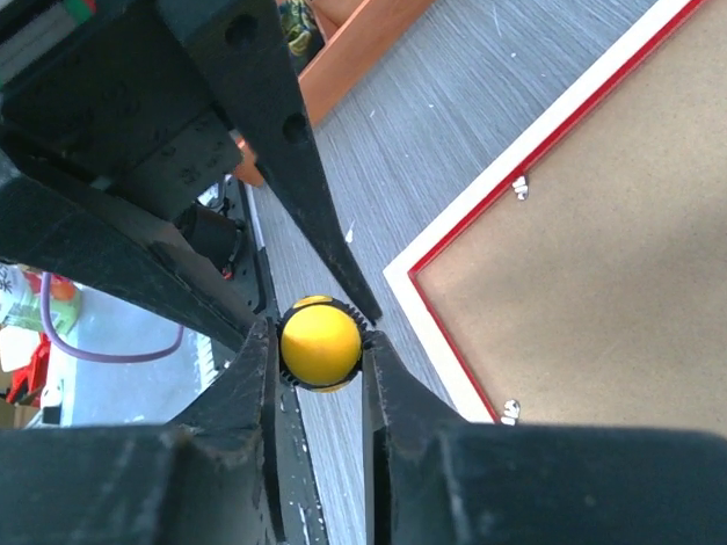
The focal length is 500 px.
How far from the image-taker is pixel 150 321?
642mm

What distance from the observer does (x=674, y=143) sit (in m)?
0.268

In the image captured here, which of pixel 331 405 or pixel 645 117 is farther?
pixel 331 405

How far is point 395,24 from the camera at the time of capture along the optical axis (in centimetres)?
46.3

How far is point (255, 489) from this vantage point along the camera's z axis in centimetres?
7.4

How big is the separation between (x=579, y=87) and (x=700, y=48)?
0.199ft

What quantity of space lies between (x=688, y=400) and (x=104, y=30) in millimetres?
259

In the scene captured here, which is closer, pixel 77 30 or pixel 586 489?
pixel 586 489

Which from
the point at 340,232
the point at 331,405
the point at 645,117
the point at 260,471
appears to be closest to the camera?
the point at 260,471

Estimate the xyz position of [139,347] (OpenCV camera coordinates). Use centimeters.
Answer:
(-29.3, 9.8, 64.1)

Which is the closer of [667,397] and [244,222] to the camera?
[667,397]

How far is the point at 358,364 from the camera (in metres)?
0.132

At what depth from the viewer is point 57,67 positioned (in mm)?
99

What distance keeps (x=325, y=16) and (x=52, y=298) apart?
646mm

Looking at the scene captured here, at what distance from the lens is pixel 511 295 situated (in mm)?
303

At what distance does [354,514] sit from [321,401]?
0.287 feet

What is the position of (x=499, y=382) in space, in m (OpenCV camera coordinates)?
(0.078, 0.063, 0.291)

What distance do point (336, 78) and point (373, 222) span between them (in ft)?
0.544

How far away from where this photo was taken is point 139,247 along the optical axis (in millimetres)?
128

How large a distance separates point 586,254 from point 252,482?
0.835 ft

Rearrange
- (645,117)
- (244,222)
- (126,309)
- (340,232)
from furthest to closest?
(126,309), (244,222), (645,117), (340,232)

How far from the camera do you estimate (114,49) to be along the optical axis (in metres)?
0.104

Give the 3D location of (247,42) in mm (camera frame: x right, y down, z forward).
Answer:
(-25, -50, 108)
